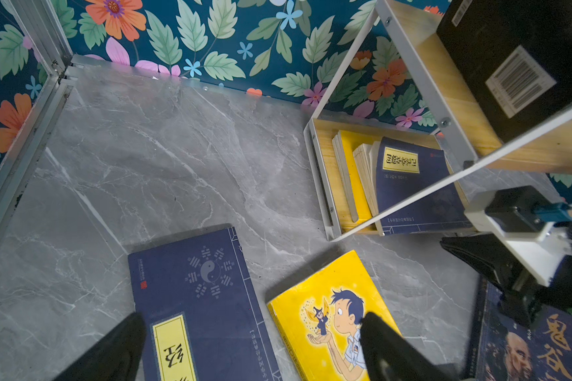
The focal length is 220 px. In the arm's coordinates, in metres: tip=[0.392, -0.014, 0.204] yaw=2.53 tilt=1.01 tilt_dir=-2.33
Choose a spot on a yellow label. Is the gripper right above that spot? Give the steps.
Yellow label: pixel (173, 354)
Where the gripper would land: (212, 333)
Offset right in the image ≈ -0.038 m
Offset up in the image ≈ -0.017 m
Image right, in the arm's axes = (cos(yaw), sin(yaw)) = (cos(2.53), sin(2.53)) = (-0.819, 0.574)
Image up, in the arm's axes = (-sin(yaw), cos(yaw)) = (-0.574, -0.819)
Move = offset right × image right + offset up × image up = -0.038 × (-0.819, 0.574) + (-0.017) × (-0.574, -0.819) = (0.041, -0.008) m
New position = tip + move = (0.392, -0.014) + (0.041, -0.008) = (0.433, -0.022) m
Distance to move = √(0.041² + (-0.008)²) = 0.042 m
Lined up (within 0.02 m)? 0.042 ≥ 0.02, so no
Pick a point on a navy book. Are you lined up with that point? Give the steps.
Navy book: pixel (208, 352)
Where the gripper would land: (212, 333)
Offset right in the image ≈ -0.003 m
Offset up in the image ≈ -0.017 m
Image right, in the arm's axes = (cos(yaw), sin(yaw)) = (cos(2.53), sin(2.53)) = (-0.819, 0.574)
Image up, in the arm's axes = (-sin(yaw), cos(yaw)) = (-0.574, -0.819)
Move = offset right × image right + offset up × image up = -0.003 × (-0.819, 0.574) + (-0.017) × (-0.574, -0.819) = (0.012, 0.012) m
New position = tip + move = (0.392, -0.014) + (0.012, 0.012) = (0.404, -0.002) m
Distance to move = √(0.012² + 0.012²) = 0.017 m
Lined up (within 0.02 m)? 0.017 < 0.02, so yes
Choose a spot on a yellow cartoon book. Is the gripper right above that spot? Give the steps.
Yellow cartoon book: pixel (318, 313)
Where the gripper would land: (212, 333)
Offset right in the image ≈ 0.130 m
Offset up in the image ≈ 0.020 m
Image right, in the arm's axes = (cos(yaw), sin(yaw)) = (cos(2.53), sin(2.53)) = (-0.819, 0.574)
Image up, in the arm's axes = (-sin(yaw), cos(yaw)) = (-0.574, -0.819)
Move = offset right × image right + offset up × image up = 0.130 × (-0.819, 0.574) + 0.020 × (-0.574, -0.819) = (-0.118, 0.058) m
New position = tip + move = (0.392, -0.014) + (-0.118, 0.058) = (0.274, 0.044) m
Distance to move = √((-0.118)² + 0.058²) = 0.131 m
Lined up (within 0.02 m)? 0.131 ≥ 0.02, so no
